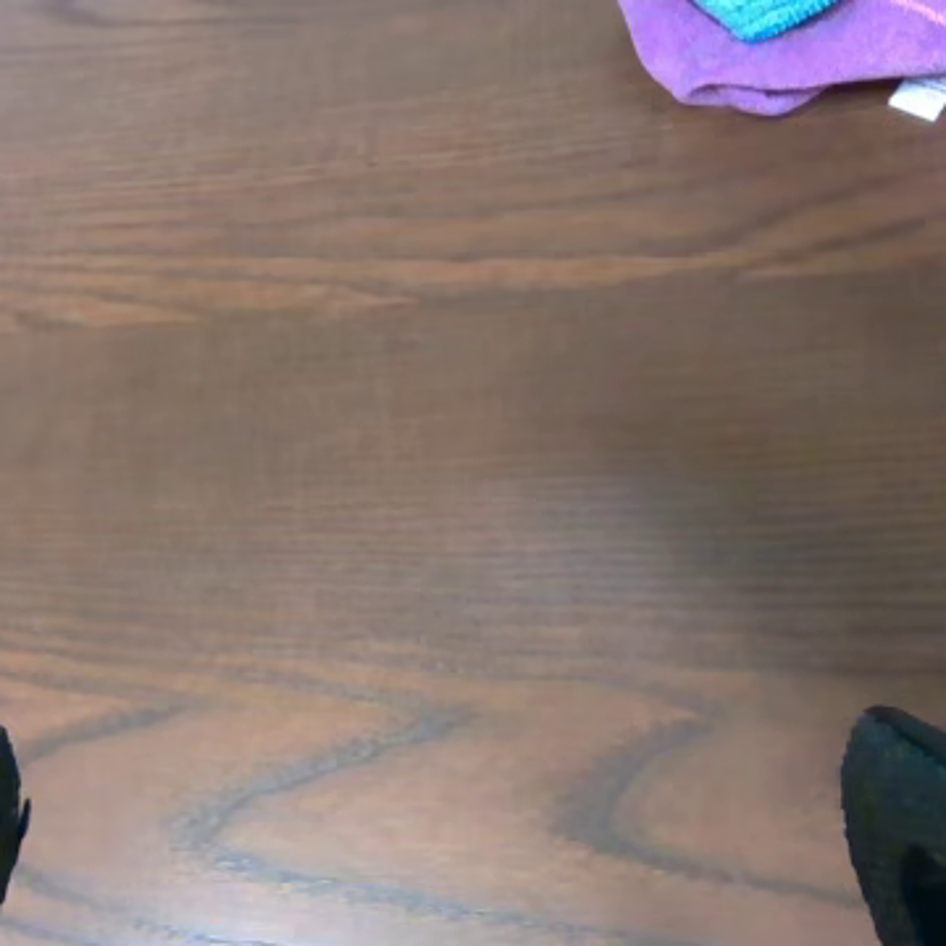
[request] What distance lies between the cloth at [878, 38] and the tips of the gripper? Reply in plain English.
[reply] I'd put it at 36.8 cm.
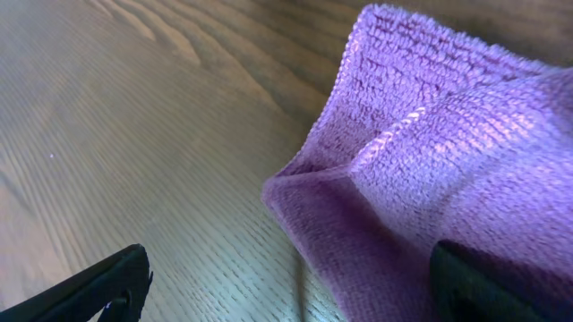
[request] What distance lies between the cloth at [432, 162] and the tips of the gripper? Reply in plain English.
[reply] I'd put it at 6.0 cm.
